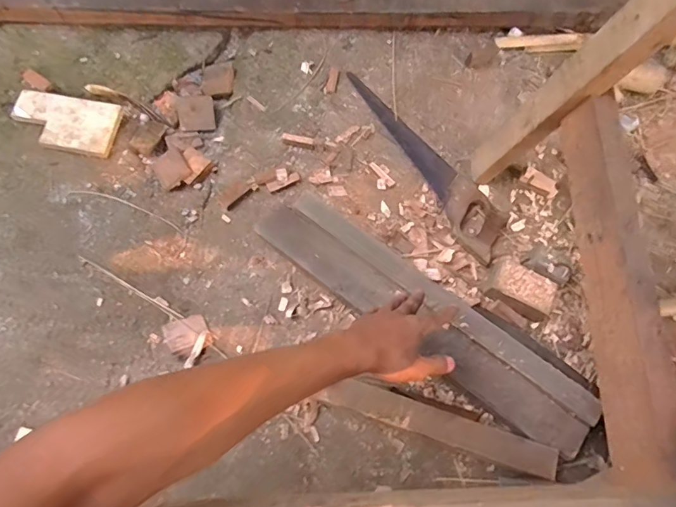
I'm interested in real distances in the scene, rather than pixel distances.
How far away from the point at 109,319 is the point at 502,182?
2.266 feet

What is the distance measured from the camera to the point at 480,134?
85.9cm

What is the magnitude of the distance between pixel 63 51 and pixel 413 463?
0.962 meters

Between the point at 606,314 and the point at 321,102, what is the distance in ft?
1.930

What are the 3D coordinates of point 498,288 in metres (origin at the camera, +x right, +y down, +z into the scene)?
(0.247, 0.053, 0.705)

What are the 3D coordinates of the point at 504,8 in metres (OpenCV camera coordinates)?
(0.323, -0.476, 0.890)

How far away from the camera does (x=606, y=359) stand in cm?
51.4

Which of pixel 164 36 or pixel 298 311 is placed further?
pixel 164 36

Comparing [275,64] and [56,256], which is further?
[275,64]

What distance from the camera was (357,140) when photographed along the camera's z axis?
32.39 inches

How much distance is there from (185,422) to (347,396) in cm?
34.2

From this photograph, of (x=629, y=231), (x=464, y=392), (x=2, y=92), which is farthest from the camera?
(x=2, y=92)

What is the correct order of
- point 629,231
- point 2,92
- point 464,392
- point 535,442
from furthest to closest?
point 2,92 > point 464,392 > point 535,442 > point 629,231

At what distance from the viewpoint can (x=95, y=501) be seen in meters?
0.274

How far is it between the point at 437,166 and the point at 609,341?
0.407m

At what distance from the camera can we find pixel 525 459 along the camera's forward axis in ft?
1.962

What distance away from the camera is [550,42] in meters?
0.911

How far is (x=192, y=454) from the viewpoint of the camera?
1.042 ft

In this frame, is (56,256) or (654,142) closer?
(56,256)

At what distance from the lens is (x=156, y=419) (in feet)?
0.988

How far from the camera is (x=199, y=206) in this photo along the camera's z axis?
2.573ft

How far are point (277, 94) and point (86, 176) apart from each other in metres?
0.365

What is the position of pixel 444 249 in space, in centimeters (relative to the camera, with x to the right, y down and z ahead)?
(17.5, -0.7, 74.9)
